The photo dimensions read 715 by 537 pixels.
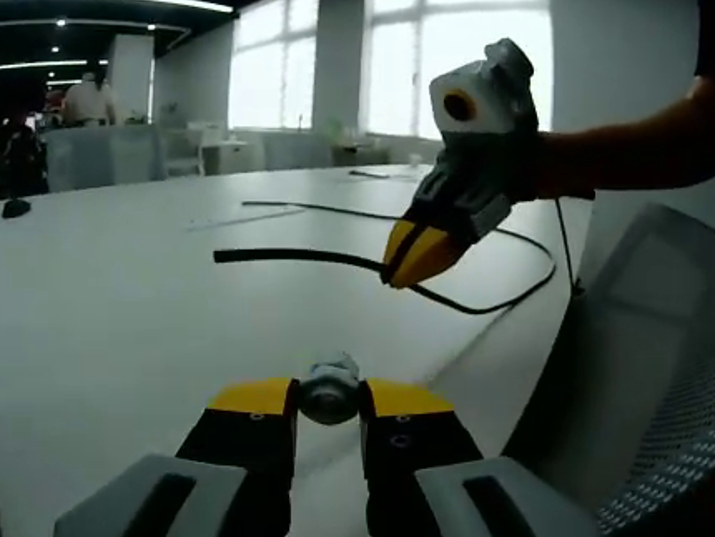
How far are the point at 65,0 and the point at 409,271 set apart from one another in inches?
234.36

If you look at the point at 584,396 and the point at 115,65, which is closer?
the point at 584,396

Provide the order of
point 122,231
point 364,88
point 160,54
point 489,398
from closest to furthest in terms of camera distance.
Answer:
point 489,398 < point 122,231 < point 364,88 < point 160,54

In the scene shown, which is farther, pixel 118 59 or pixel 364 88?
pixel 118 59

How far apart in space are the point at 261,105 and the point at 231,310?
4.434 meters

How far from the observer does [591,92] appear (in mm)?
1826

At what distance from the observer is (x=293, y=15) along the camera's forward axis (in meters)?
3.351

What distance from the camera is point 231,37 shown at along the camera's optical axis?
13.502ft

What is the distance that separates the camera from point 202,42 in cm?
456.7

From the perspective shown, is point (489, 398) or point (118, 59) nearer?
point (489, 398)

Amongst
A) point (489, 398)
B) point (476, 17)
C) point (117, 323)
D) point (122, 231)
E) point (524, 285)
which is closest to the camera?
point (489, 398)

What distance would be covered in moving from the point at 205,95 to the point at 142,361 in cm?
585.0

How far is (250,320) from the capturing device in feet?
1.104

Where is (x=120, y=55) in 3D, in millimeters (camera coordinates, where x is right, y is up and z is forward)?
(-3878, 3391, 4001)

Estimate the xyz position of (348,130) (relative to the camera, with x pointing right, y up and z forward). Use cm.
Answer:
(-7.7, 133.2, 322.5)

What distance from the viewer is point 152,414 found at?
0.650ft

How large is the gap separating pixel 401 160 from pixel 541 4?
1884 mm

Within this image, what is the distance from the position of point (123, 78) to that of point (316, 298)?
20.164ft

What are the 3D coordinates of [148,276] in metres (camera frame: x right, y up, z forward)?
(-0.262, -0.018, 0.389)

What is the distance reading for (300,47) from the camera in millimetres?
3419

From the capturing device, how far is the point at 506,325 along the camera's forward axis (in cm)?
36.4

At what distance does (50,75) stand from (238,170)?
206.15 inches

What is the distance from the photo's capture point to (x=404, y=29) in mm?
2646
